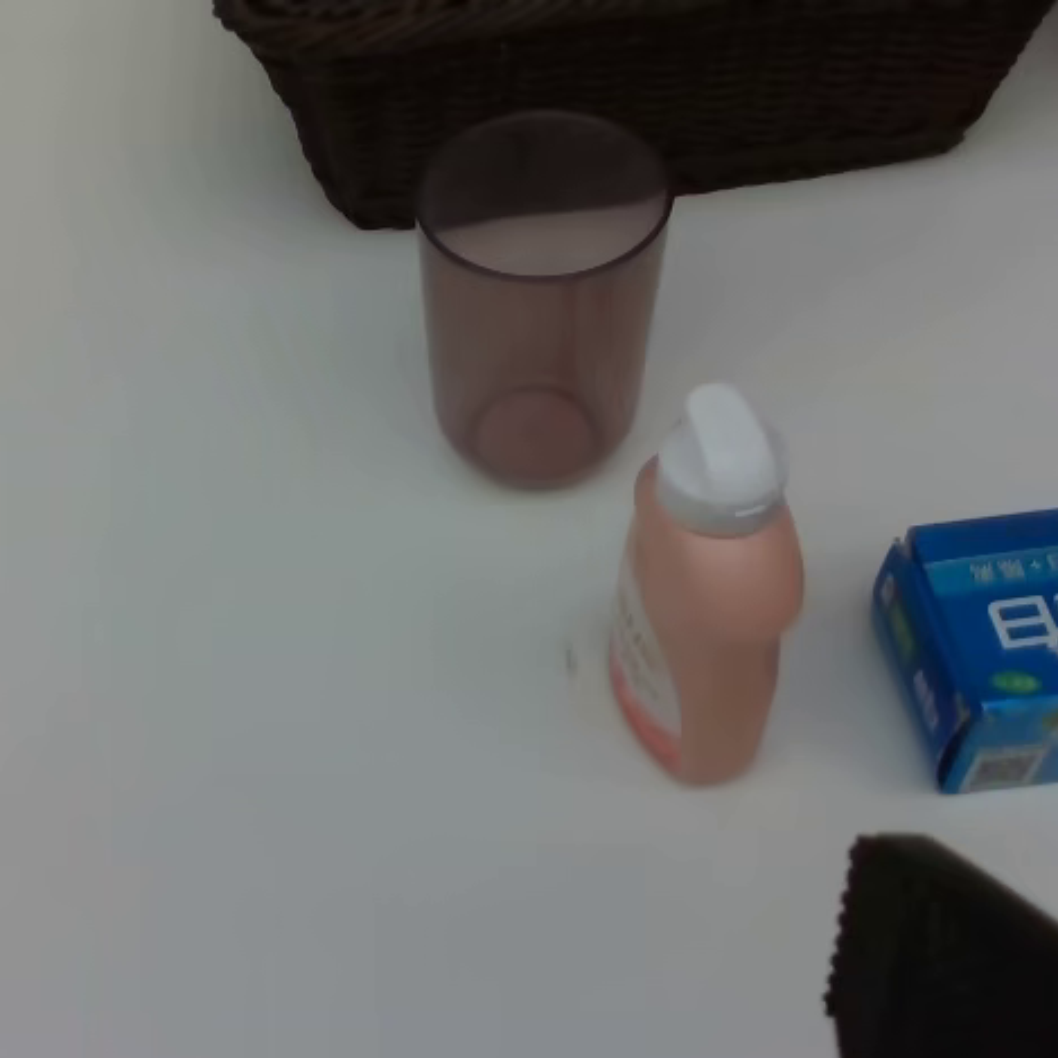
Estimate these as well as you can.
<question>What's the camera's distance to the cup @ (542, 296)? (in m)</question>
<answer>0.364</answer>
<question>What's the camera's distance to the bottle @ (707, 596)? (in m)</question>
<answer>0.316</answer>
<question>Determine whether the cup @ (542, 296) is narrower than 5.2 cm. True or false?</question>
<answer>false</answer>
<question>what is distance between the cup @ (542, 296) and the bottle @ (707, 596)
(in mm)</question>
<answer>96</answer>
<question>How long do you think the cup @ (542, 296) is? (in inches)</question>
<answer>4.5</answer>
